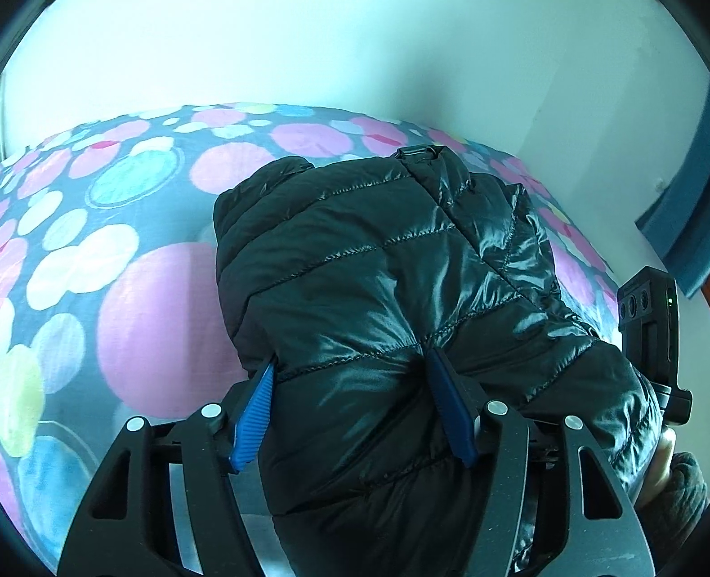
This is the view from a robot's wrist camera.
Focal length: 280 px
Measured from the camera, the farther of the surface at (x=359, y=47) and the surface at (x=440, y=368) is the surface at (x=359, y=47).
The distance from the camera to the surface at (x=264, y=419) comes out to 3.5 in.
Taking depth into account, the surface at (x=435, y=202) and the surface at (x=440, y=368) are 3.5 in apart.
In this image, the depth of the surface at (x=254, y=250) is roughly 5.3 in.
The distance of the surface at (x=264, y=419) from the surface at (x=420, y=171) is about 5.8 in.
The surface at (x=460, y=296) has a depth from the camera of 4.8 in.
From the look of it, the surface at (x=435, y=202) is 5.5 in from the camera.
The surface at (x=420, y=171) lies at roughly 5.8 in from the camera.
